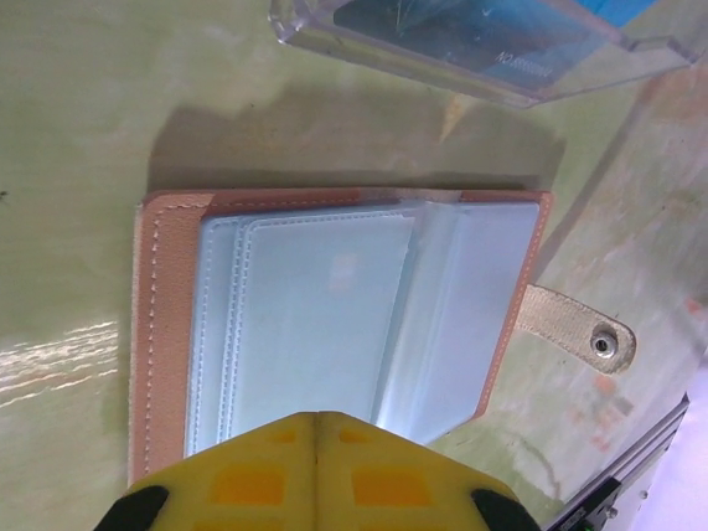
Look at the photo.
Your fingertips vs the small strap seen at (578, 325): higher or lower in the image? lower
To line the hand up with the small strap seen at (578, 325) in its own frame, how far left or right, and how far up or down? right by 10.2 centimeters, down by 4.4 centimeters
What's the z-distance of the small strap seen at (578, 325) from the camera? 19.0 centimeters
